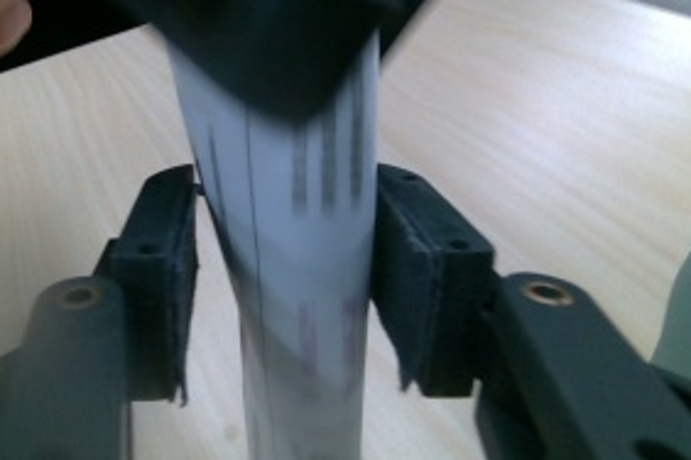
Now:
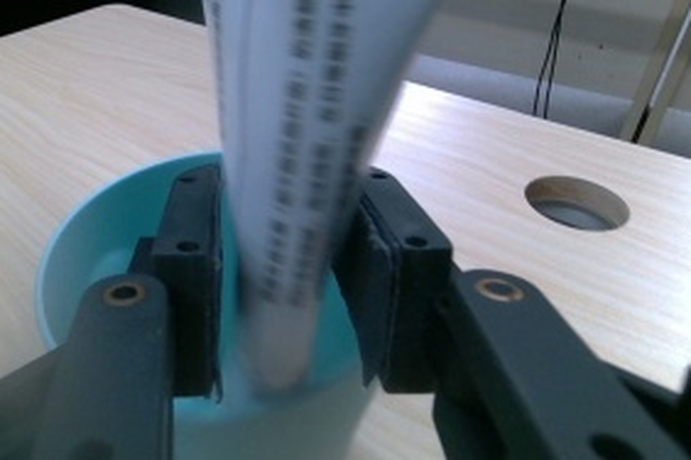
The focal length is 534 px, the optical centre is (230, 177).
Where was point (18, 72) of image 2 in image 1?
hidden
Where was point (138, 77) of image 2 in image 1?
[480, 31]
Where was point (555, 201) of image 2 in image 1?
out of view
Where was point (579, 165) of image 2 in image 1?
out of view
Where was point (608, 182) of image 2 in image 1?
out of view
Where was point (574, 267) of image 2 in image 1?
out of view
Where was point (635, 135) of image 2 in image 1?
out of view
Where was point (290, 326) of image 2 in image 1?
moved
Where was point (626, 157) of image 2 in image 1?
out of view
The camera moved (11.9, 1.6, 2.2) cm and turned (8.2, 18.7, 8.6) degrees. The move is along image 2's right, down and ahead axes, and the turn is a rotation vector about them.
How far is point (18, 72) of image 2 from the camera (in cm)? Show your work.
Match in image 1: hidden, so can't triangulate
Depth ≈ 49.9 cm
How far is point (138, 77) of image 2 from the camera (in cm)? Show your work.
Match in image 1: (480, 31)
Lens distortion: small
With the camera's turn undone = (480, 31) rotated by (-8.2, -18.7, -8.6) degrees = (270, 100)
Shift in x = 270 - 138 = 132 px
Pixels from centre = 270 - 230 = 40 px
Depth = (focal length · move right - pixels from centre · move ahead) / shift = (534 · 11.9 - 40 · 2.2) / 132 = (6354.6 - 88) / 132 = 6266.6 / 132 = 47.5 cm
